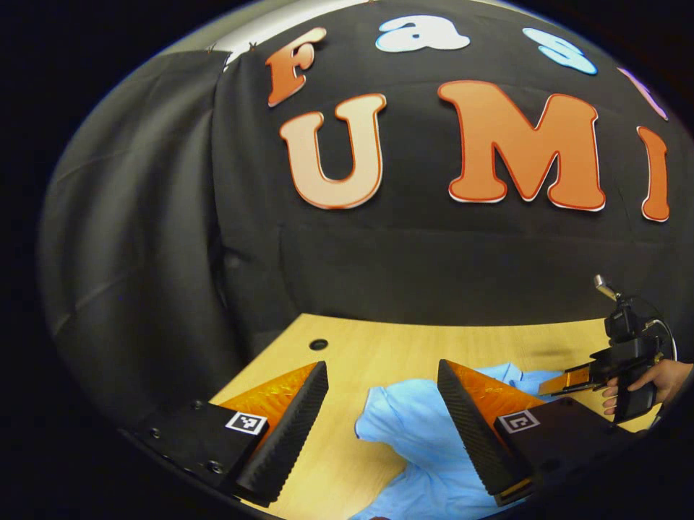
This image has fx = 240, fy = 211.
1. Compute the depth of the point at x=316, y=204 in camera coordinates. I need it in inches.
About 22.5 inches.
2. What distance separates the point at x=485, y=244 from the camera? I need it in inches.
17.0 inches.
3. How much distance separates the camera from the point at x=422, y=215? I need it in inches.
Somewhere near 18.5 inches.
